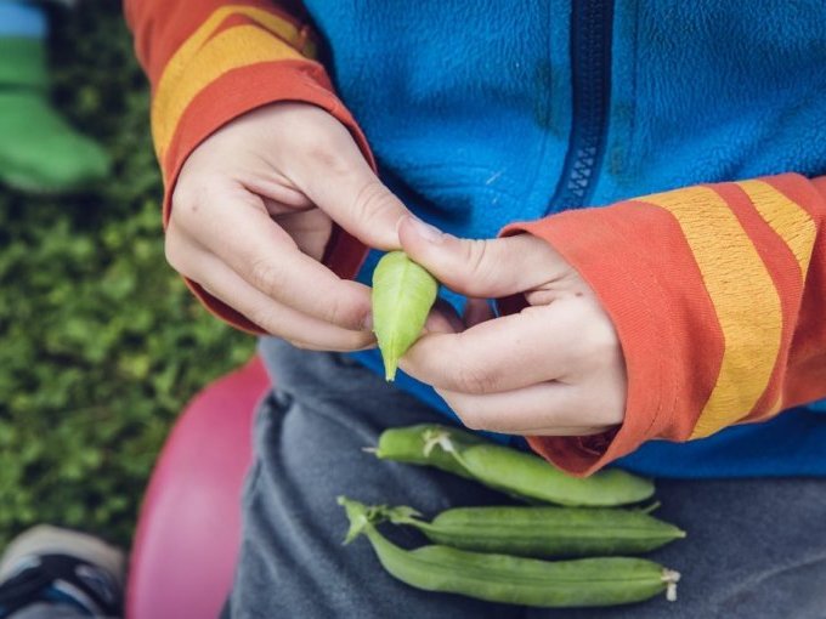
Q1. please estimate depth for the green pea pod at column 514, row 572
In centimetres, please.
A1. Roughly 35 cm.

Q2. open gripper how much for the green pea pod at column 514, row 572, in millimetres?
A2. I'd say 12 mm.

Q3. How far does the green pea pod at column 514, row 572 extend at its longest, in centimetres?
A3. It's about 8 cm long.

